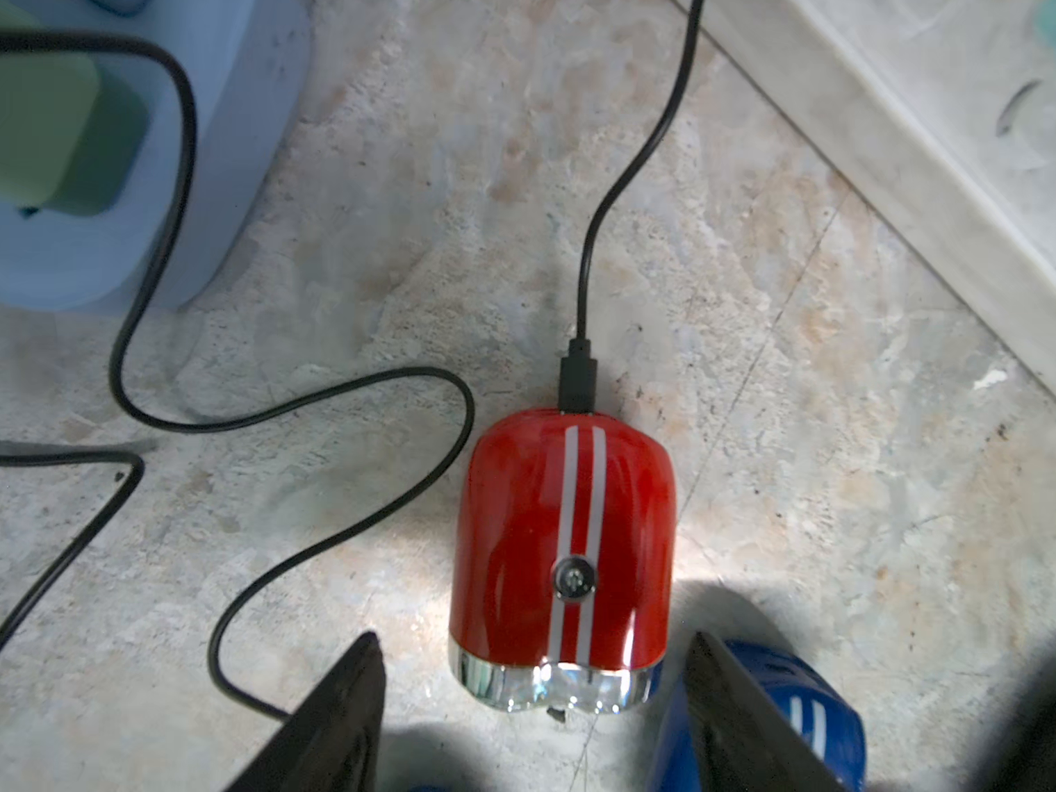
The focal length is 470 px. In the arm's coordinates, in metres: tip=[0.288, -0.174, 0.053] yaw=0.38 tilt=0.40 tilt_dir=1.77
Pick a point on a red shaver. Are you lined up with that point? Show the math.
Red shaver: at (561, 536)
Where the gripper would land: (533, 632)
Error right in the image ~ 0.006 m
Error up in the image ~ 0.019 m
Image right, in the arm's axes = (cos(yaw), sin(yaw)) = (cos(0.38), sin(0.38)) = (0.929, 0.371)
Image up, in the arm's axes = (-sin(yaw), cos(yaw)) = (-0.371, 0.929)
Move = error right * image right + error up * image up = 0.006 * (0.929, 0.371) + 0.019 * (-0.371, 0.929) = (-0.001, 0.020) m
Goal = tip + move = (0.288, -0.174) + (-0.001, 0.020) = (0.287, -0.154) m
Distance to move = sqrt((-0.001)**2 + 0.020**2) = 0.02002 m
Lined up (within 0.02 m)? 0.02002 >= 0.02, so no
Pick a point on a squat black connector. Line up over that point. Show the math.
Squat black connector: at (578, 381)
Where the gripper would land: (533, 632)
Error right in the image ~ 0.013 m
Error up in the image ~ 0.050 m
Image right, in the arm's axes = (cos(yaw), sin(yaw)) = (cos(0.38), sin(0.38)) = (0.929, 0.371)
Image up, in the arm's axes = (-sin(yaw), cos(yaw)) = (-0.371, 0.929)
Move = error right * image right + error up * image up = 0.013 * (0.929, 0.371) + 0.050 * (-0.371, 0.929) = (-0.006, 0.051) m
Goal = tip + move = (0.288, -0.174) + (-0.006, 0.051) = (0.282, -0.123) m
Distance to move = sqrt((-0.006)**2 + 0.051**2) = 0.051 m
Lined up already (within 0.02 m)? 0.051 >= 0.02, so no
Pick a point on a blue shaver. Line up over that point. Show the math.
Blue shaver: at (836, 726)
Where the gripper would land: (533, 632)
Error right in the image ~ 0.081 m
Error up in the image ~ -0.035 m
Image right, in the arm's axes = (cos(yaw), sin(yaw)) = (cos(0.38), sin(0.38)) = (0.929, 0.371)
Image up, in the arm's axes = (-sin(yaw), cos(yaw)) = (-0.371, 0.929)
Move = error right * image right + error up * image up = 0.081 * (0.929, 0.371) + (-0.035) * (-0.371, 0.929) = (0.088, -0.002) m
Goal = tip + move = (0.288, -0.174) + (0.088, -0.002) = (0.376, -0.176) m
Distance to move = sqrt(0.088**2 + (-0.002)**2) = 0.088 m
Lined up already (within 0.02 m)? 0.088 >= 0.02, so no
